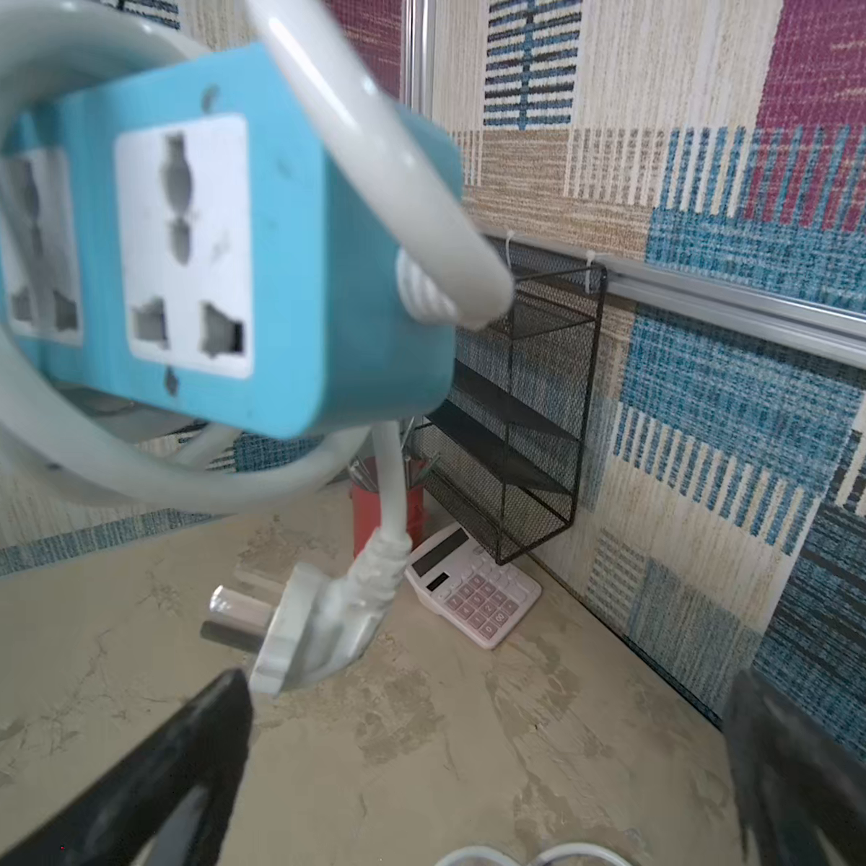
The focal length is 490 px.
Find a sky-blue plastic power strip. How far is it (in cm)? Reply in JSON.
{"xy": [207, 293], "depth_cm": 8.5}
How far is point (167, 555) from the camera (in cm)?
63.1
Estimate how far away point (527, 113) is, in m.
0.57
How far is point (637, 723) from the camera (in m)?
0.49
